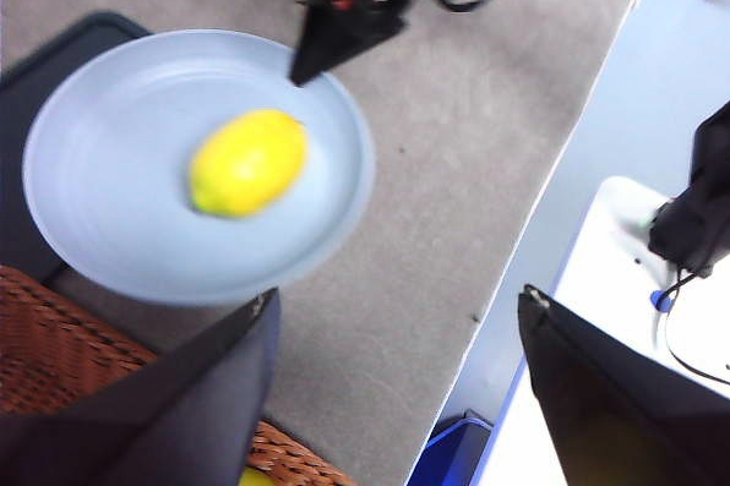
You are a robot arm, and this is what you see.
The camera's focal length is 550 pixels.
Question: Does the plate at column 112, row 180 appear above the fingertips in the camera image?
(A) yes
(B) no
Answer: A

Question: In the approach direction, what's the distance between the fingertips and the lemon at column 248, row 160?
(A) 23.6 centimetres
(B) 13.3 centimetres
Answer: A

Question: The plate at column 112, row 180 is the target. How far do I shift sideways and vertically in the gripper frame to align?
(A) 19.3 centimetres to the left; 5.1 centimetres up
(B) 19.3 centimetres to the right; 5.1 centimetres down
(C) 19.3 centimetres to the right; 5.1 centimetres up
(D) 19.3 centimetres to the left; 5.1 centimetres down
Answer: D

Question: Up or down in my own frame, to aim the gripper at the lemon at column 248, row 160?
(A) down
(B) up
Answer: A

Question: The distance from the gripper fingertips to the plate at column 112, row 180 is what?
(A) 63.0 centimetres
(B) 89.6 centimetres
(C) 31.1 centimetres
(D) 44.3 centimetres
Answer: C

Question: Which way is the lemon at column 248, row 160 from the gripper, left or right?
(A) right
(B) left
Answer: B

